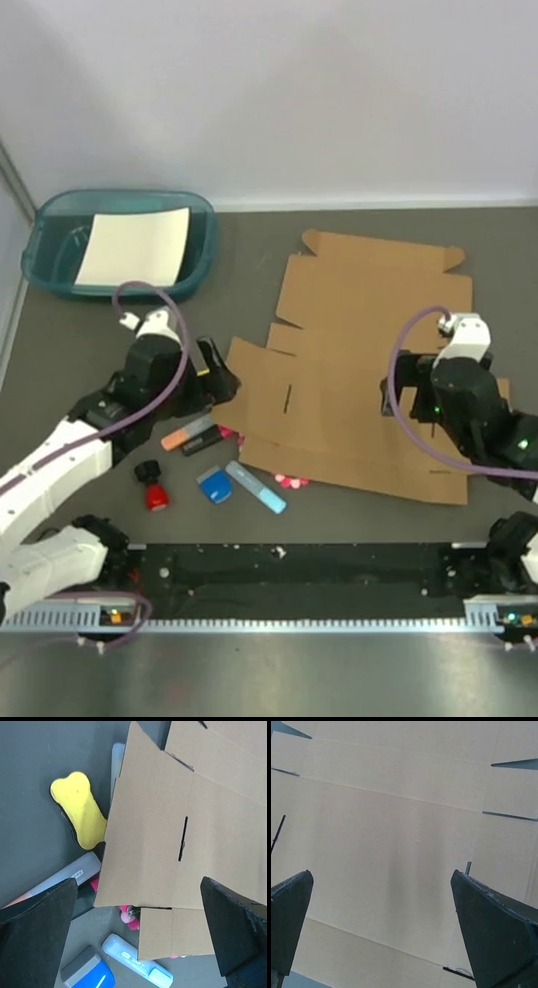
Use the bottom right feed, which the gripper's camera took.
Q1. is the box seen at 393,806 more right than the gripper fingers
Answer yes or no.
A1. yes

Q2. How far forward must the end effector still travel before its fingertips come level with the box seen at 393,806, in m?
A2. The box seen at 393,806 is 0.16 m ahead.

